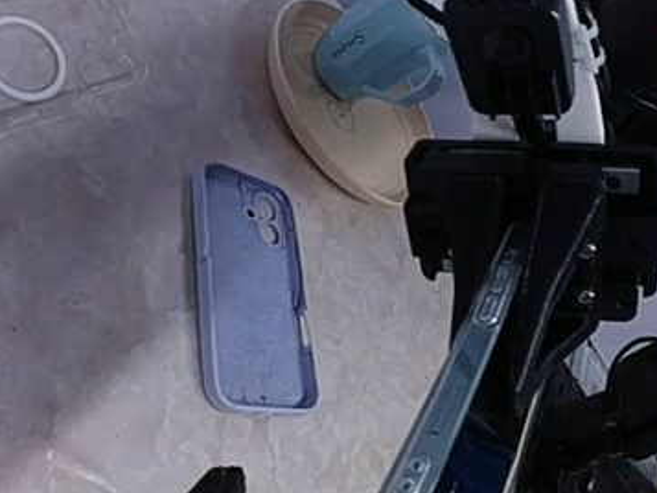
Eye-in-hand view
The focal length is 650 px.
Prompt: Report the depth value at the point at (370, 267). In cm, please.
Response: It's about 48.6 centimeters away.

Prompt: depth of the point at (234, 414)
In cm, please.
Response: I'd say 33.7 centimeters.

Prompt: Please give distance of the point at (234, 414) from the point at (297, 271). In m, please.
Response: Approximately 0.111 meters.

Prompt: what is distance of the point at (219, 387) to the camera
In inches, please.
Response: Around 12.8 inches.

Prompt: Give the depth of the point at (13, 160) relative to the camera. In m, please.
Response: Roughly 0.295 meters.

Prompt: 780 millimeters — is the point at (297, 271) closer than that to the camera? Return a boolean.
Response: true

